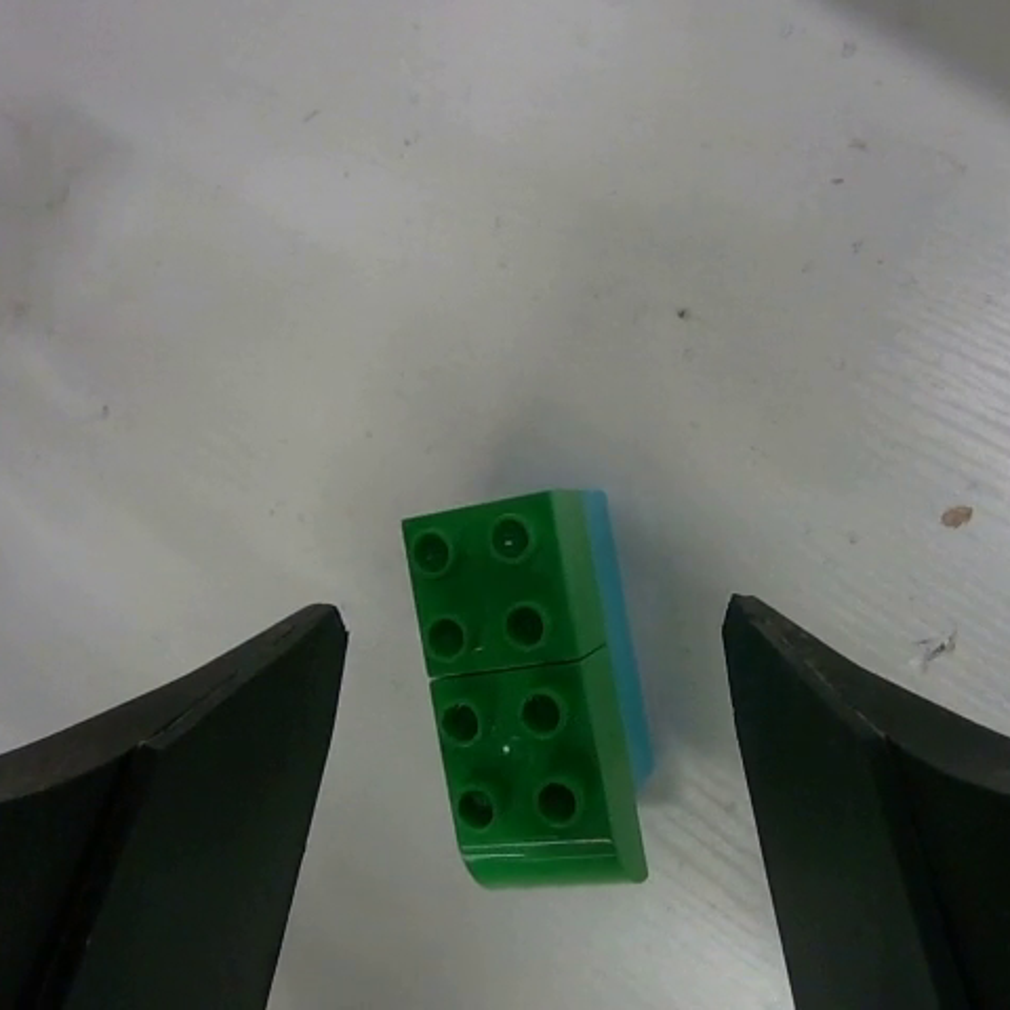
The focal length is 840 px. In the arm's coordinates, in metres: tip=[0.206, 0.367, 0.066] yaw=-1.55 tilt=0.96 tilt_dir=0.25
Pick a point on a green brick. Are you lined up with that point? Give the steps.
Green brick: pixel (531, 737)
Where the gripper would land if lowered straight down: (532, 618)
Offset right in the image ~ -0.001 m
Offset up in the image ~ -0.022 m
Image right, in the arm's axes = (cos(yaw), sin(yaw)) = (cos(-1.55), sin(-1.55)) = (0.021, -1.000)
Image up, in the arm's axes = (-sin(yaw), cos(yaw)) = (1.000, 0.021)
Move = offset right * image right + offset up * image up = -0.001 * (0.021, -1.000) + (-0.022) * (1.000, 0.021) = (-0.022, 0.001) m
New position = tip + move = (0.206, 0.367) + (-0.022, 0.001) = (0.184, 0.368) m
Length of the move = sqrt((-0.022)**2 + 0.001**2) = 0.022 m
Lined up (within 0.02 m)? 0.022 >= 0.02, so no
